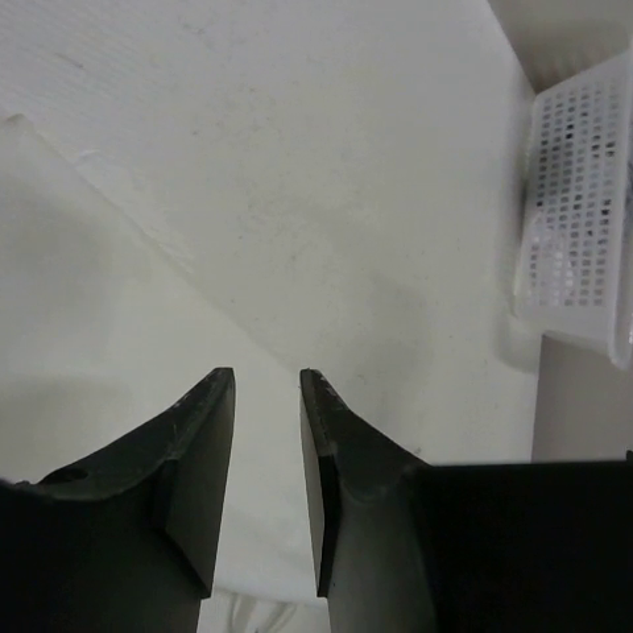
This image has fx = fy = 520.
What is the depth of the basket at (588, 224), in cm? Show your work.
Actual size ≈ 10.6 cm
Edges: (526, 198), (626, 206)
Size in pixels = √((626 - 526)² + (206 - 198)²) = 100 px
Depth = focal length · actual size / size in pixels = 520 · 10.6 / 100 = 55.1 cm
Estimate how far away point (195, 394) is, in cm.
12.0
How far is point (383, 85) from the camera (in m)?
0.341
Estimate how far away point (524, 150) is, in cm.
59.4
